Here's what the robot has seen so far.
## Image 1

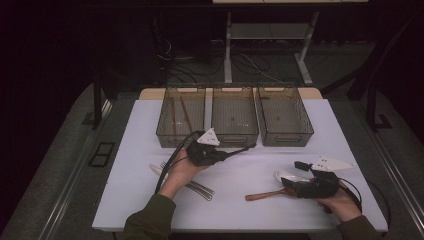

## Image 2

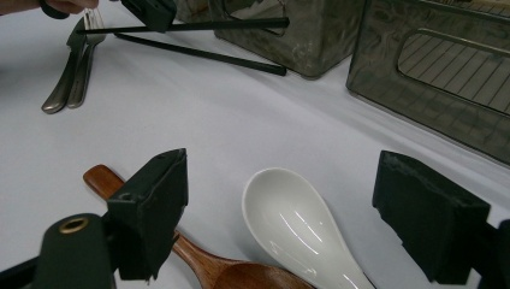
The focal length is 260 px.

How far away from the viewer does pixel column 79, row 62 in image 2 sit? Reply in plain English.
That's 288 millimetres.
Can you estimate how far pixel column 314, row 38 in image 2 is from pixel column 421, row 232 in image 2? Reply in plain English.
~171 millimetres
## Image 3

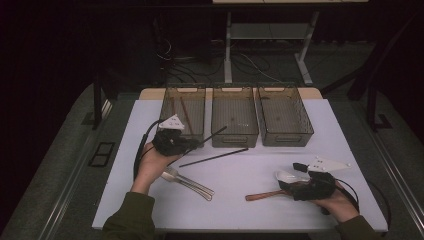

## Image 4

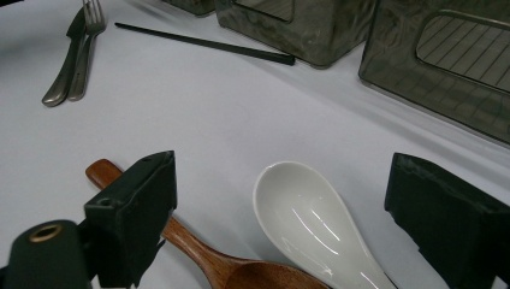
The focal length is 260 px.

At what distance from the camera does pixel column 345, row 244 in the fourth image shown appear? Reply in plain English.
About 120 millimetres.
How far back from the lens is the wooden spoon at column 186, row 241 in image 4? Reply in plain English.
Its depth is about 125 millimetres.
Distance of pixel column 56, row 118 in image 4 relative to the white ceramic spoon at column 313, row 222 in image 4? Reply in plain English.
I get 220 millimetres.
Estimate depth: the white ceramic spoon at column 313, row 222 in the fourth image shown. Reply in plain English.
About 128 millimetres from the camera.
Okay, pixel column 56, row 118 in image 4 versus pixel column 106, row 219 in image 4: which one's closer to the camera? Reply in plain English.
The nearer one is pixel column 106, row 219 in image 4.
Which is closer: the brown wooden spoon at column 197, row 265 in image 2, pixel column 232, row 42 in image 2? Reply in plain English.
the brown wooden spoon at column 197, row 265 in image 2
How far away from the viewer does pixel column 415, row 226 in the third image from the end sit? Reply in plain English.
Looks like 75 millimetres.
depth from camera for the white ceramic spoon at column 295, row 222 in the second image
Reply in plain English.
Depth: 136 millimetres.
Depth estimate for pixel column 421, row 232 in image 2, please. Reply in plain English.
About 72 millimetres from the camera.
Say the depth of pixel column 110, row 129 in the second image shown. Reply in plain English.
Pixel column 110, row 129 in the second image shown sits about 211 millimetres away.
